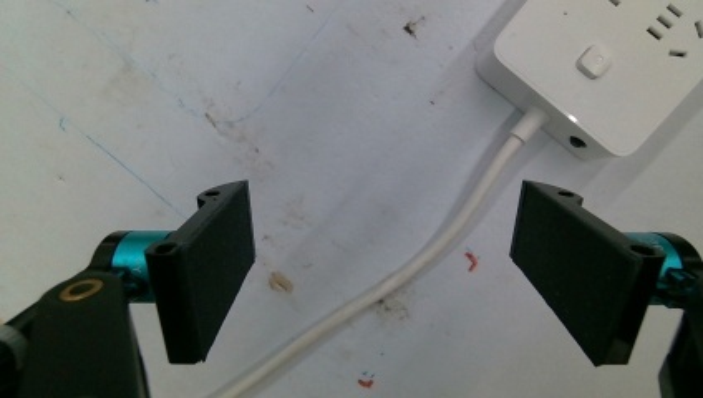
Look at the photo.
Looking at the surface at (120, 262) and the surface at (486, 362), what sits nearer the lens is the surface at (120, 262).
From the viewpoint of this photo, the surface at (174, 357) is 0.076 meters away.
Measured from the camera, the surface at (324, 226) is 0.212 meters away.
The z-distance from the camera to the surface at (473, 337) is 0.209 meters.
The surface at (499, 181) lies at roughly 0.203 meters from the camera.
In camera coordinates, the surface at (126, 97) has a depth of 0.216 meters.
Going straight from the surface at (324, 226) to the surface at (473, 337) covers 0.109 meters.
